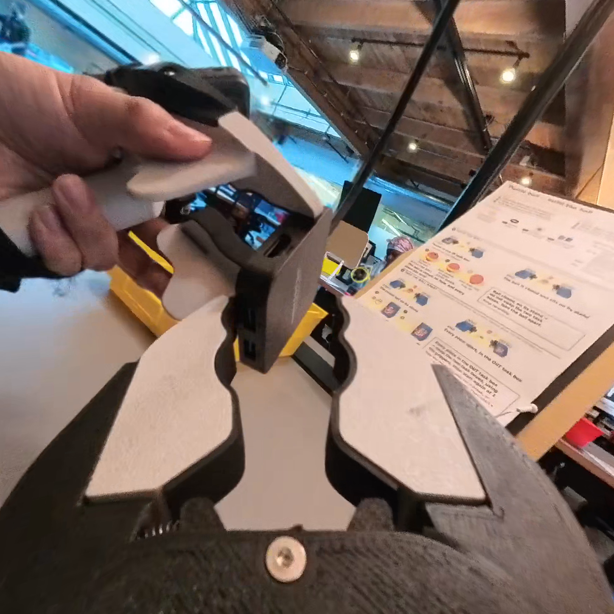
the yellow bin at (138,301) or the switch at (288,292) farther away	The yellow bin.
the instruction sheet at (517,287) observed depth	527 mm.
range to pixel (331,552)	50 mm.
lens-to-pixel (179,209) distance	199 mm.
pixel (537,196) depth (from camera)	646 mm.
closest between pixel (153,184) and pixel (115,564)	Pixel (115,564).
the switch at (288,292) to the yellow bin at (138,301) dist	338 mm.
